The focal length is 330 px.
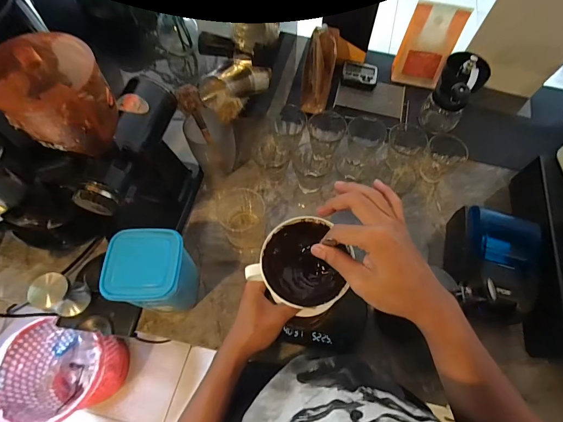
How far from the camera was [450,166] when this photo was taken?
64.7 cm

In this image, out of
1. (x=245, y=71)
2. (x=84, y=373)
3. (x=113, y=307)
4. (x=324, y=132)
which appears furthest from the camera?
(x=84, y=373)

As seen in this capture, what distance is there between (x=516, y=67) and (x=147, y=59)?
92.4 cm

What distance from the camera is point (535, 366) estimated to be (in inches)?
20.43

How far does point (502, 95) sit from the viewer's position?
0.809 m

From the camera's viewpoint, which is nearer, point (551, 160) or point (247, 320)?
point (247, 320)

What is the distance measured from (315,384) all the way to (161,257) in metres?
0.261

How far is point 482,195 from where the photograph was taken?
0.682 meters

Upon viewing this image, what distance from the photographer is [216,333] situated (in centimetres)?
56.0

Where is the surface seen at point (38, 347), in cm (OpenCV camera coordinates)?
(-86.0, 48.7, 123.3)

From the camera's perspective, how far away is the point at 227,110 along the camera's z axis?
21.62 inches

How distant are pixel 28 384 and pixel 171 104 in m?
1.212

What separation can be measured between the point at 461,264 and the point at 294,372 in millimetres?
360

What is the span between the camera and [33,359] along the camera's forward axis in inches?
47.81

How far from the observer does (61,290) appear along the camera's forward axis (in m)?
0.525

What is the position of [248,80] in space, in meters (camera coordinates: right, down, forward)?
(-0.062, -0.248, 0.634)

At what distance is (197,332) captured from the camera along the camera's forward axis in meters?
0.563

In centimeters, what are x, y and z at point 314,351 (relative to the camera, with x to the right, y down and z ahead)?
(5.6, 23.3, 53.9)

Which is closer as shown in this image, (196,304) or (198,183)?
(196,304)

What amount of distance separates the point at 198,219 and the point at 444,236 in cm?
48.5

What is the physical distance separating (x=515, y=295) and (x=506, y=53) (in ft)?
1.954

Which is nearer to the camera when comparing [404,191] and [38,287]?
[38,287]

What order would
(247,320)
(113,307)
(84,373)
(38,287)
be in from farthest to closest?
1. (84,373)
2. (113,307)
3. (38,287)
4. (247,320)
